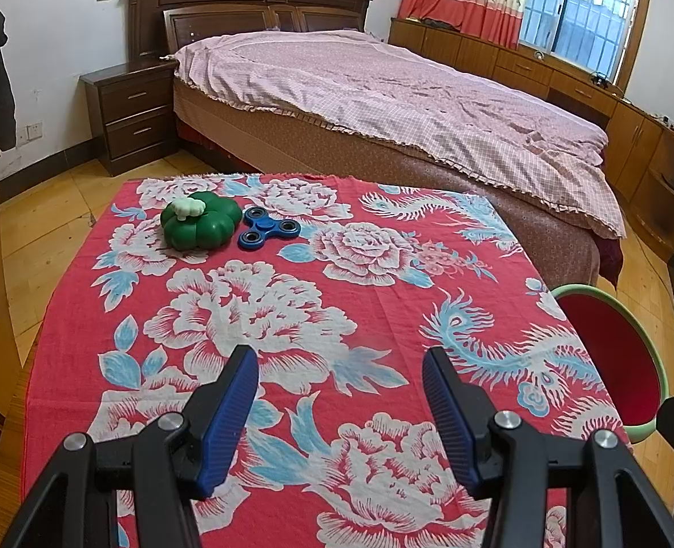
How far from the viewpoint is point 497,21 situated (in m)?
2.356

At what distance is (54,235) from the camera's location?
1114 mm

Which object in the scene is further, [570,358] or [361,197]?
[361,197]

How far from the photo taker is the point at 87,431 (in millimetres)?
197

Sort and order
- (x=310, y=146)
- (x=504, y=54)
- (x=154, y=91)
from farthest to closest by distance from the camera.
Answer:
(x=504, y=54)
(x=154, y=91)
(x=310, y=146)

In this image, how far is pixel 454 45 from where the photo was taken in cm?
260.9

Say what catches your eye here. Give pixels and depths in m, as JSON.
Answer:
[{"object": "pink cover", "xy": [378, 101], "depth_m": 1.023}, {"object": "dark nightstand", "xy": [132, 112], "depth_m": 1.348}, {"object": "red floral tablecloth", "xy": [291, 296], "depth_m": 0.328}, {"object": "green pumpkin-shaped toy", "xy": [200, 221], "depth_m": 0.352}, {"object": "blue fidget spinner", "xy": [268, 228], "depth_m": 0.384}]

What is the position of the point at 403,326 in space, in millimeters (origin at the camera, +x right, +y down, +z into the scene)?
(61, 49, 316)

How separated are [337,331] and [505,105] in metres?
1.595

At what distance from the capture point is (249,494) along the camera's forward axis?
0.635ft

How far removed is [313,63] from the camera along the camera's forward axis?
1.471 metres

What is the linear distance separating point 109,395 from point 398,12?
12.620 ft

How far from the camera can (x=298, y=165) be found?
1.150 metres

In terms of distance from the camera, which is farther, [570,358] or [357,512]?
[570,358]

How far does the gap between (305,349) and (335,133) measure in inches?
33.65

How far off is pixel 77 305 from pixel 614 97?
3323 mm

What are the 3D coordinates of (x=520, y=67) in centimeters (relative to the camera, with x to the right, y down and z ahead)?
(157.6, -177.0, 234.1)

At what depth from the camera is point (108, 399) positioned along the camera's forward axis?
0.221 metres
